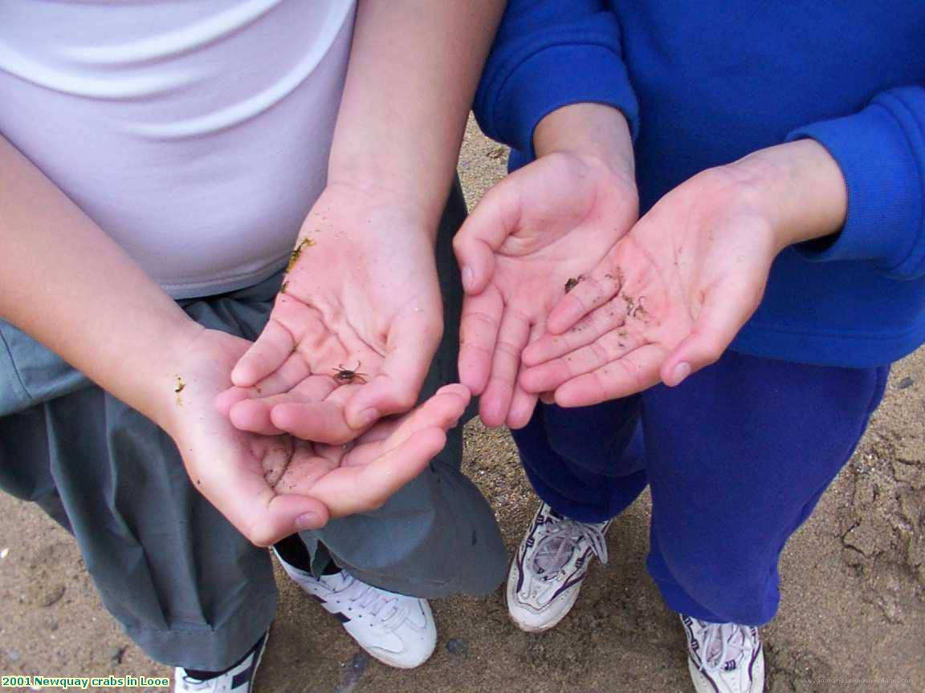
In this image, the depth of the blue sweatshirt cuff located at <559, 90> is roughly 0.84 metres.
In this image, the depth of the white sneaker located at <373, 616> is roughly 1.09 metres.
Along its longest axis, the blue sweatshirt cuff located at <559, 90> measures 0.10 metres.
